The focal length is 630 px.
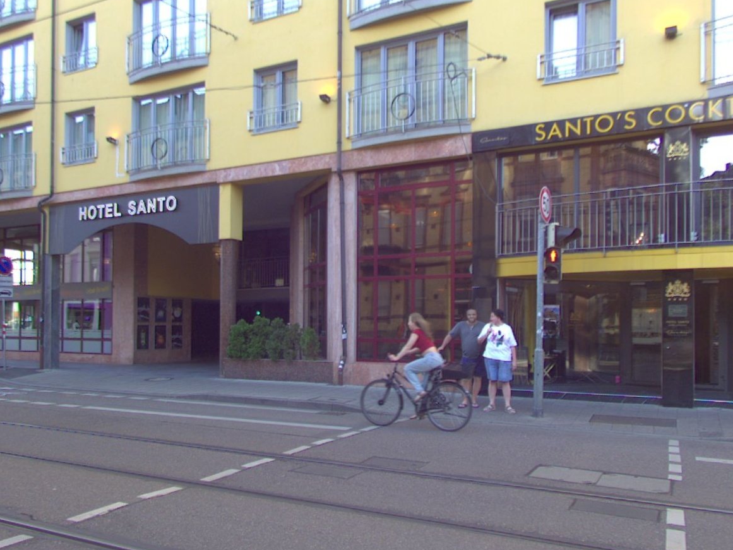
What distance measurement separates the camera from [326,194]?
1595 centimetres

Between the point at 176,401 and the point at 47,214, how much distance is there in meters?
9.88

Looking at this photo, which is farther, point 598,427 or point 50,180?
point 50,180

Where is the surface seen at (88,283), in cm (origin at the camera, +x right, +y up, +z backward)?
(-1007, -31, -2248)

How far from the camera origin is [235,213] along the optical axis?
16262 millimetres

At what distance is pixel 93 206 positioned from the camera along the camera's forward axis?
18.2 m

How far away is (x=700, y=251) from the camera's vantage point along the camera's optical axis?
1088 centimetres

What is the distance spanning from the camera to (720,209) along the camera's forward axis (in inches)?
457

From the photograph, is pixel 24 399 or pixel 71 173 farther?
pixel 71 173

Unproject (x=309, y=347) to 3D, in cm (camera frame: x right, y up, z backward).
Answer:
(-136, -168, -1484)

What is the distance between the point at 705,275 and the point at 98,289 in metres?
18.7

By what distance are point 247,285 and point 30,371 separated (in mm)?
8080

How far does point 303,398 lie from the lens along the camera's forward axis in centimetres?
1238

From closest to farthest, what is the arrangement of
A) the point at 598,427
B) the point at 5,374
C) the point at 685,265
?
the point at 598,427 < the point at 685,265 < the point at 5,374

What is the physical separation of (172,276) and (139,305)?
196 centimetres

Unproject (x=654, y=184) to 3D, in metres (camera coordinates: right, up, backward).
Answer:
(5.35, 1.62, -12.08)

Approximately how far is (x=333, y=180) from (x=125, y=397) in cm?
668

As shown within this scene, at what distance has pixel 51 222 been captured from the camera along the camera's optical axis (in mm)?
19153

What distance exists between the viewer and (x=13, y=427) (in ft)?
29.3

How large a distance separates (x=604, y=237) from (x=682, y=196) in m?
1.56

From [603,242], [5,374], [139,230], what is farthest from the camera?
[139,230]

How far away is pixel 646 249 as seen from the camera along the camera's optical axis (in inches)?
441

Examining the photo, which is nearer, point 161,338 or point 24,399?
point 24,399
